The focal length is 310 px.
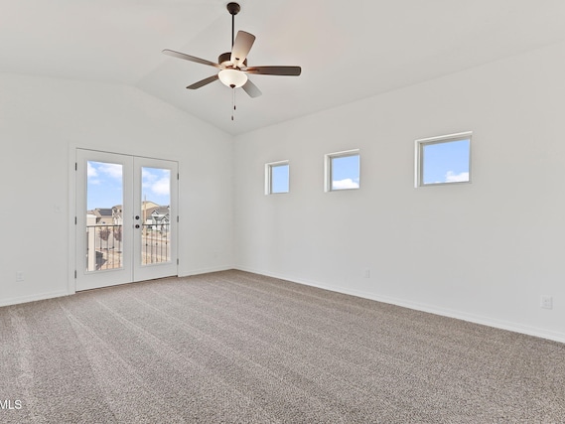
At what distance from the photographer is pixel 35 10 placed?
268cm

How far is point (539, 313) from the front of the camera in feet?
10.4

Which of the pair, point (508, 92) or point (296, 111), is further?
point (296, 111)

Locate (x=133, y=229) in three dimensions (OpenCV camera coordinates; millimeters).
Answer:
(-2507, 298, 5043)

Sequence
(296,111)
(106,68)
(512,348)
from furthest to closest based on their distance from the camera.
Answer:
1. (296,111)
2. (106,68)
3. (512,348)

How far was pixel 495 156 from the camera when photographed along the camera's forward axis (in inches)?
134

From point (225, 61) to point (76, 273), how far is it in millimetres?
3858

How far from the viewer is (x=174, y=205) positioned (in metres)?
5.53

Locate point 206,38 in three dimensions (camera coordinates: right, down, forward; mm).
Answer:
(-883, -1996, 3483)

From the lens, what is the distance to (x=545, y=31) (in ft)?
9.55

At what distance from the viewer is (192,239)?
19.0ft

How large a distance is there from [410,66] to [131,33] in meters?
3.15

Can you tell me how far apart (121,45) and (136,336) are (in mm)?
3261

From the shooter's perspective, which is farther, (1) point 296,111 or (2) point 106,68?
(1) point 296,111

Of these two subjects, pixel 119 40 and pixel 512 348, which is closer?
pixel 512 348

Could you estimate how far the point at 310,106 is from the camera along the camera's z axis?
15.9ft

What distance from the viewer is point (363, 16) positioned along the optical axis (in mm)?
2960

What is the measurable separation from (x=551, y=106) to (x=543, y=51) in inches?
22.1

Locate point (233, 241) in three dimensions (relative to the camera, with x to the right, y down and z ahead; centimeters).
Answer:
(-104, 63, 647)

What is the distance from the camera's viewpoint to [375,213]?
4336mm

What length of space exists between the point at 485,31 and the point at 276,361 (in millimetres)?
3546

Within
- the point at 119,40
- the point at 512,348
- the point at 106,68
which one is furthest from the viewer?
the point at 106,68

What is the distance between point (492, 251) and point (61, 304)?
5.27 meters
